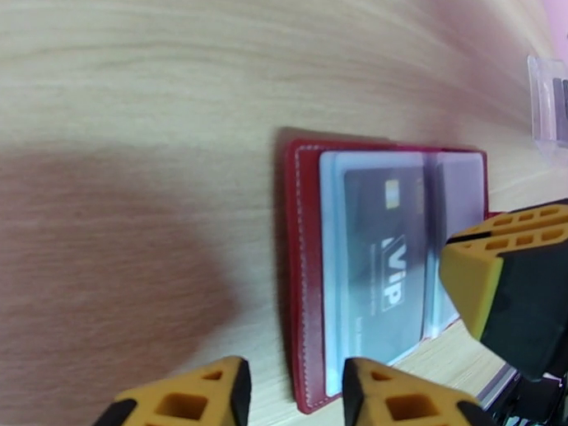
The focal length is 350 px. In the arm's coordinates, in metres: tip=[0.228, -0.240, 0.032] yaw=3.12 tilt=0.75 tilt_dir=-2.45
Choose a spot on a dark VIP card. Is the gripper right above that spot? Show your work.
Dark VIP card: at (382, 264)
Spot straight below the gripper: (253, 342)
Offset right in the image ≈ 0.052 m
Offset up in the image ≈ 0.023 m
Image right, in the arm's axes = (cos(yaw), sin(yaw)) = (cos(3.12), sin(3.12)) = (-1.000, 0.022)
Image up, in the arm's axes = (-sin(yaw), cos(yaw)) = (-0.022, -1.000)
Move = offset right · image right + offset up · image up = 0.052 · (-1.000, 0.022) + 0.023 · (-0.022, -1.000) = (-0.053, -0.022) m
Target = tip + move = (0.228, -0.240) + (-0.053, -0.022) = (0.175, -0.262) m
Length of the move = √((-0.053)² + (-0.022)²) = 0.057 m
Lined up (within 0.02 m)? 0.057 ≥ 0.02, so no
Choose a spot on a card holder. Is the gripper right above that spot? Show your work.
Card holder: at (302, 272)
Spot straight below the gripper: (253, 342)
Offset right in the image ≈ 0.013 m
Offset up in the image ≈ 0.025 m
Image right, in the arm's axes = (cos(yaw), sin(yaw)) = (cos(3.12), sin(3.12)) = (-1.000, 0.022)
Image up, in the arm's axes = (-sin(yaw), cos(yaw)) = (-0.022, -1.000)
Move = offset right · image right + offset up · image up = 0.013 · (-1.000, 0.022) + 0.025 · (-0.022, -1.000) = (-0.014, -0.025) m
Target = tip + move = (0.228, -0.240) + (-0.014, -0.025) = (0.214, -0.265) m
Length of the move = √((-0.014)² + (-0.025)²) = 0.029 m
Lined up (within 0.02 m)? 0.029 ≥ 0.02, so no
